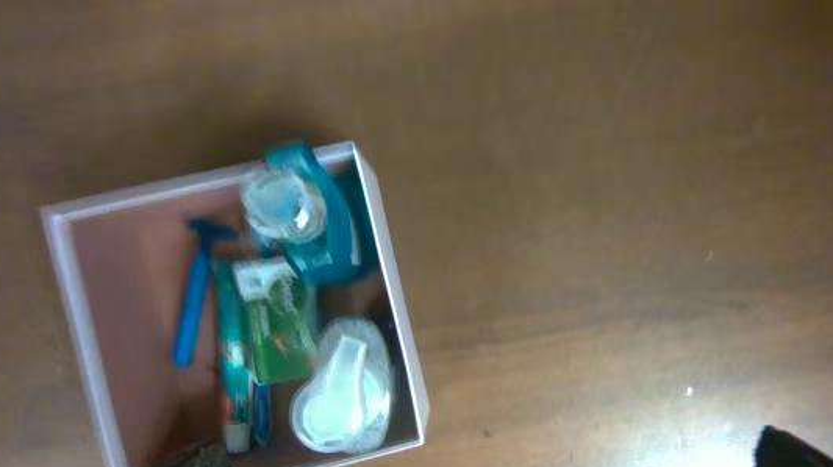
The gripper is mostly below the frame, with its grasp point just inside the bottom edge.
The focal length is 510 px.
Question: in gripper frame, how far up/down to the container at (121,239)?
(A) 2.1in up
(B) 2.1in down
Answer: (B) 2.1in down

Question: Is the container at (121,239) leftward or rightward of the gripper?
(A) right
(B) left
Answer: (B) left

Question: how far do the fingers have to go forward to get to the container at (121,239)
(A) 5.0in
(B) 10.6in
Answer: (B) 10.6in

